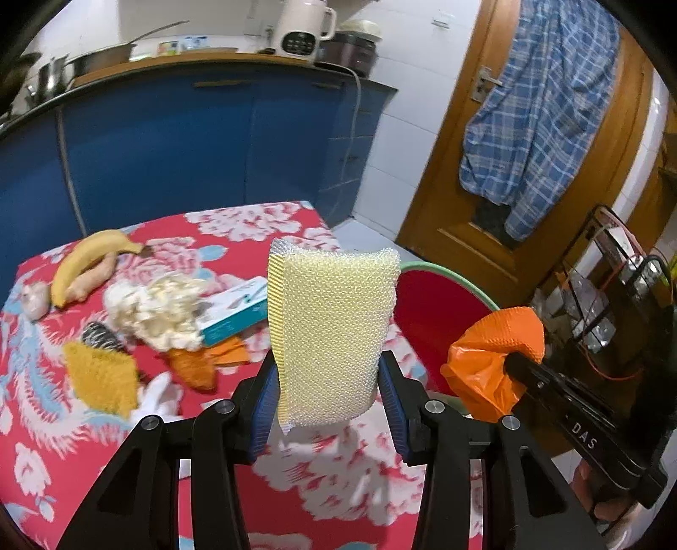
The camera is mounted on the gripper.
Operator: Would you say point (191, 195) sits under 100 cm away from the camera?
Robot: yes
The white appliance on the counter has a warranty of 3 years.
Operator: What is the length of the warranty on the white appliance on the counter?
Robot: 3 years
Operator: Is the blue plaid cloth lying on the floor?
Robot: No, it is not.
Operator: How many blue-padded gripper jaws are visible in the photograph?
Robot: Two jaws
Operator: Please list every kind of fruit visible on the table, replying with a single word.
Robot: Banana
Operator: Along the viewing direction, how far away is the white crumpled wad at (157, 309)? No need to be exact.
Robot: ~16 cm
Operator: What distance is the pale yellow sponge at (332, 334) from the camera at? No need to be exact.
Robot: ~10 cm
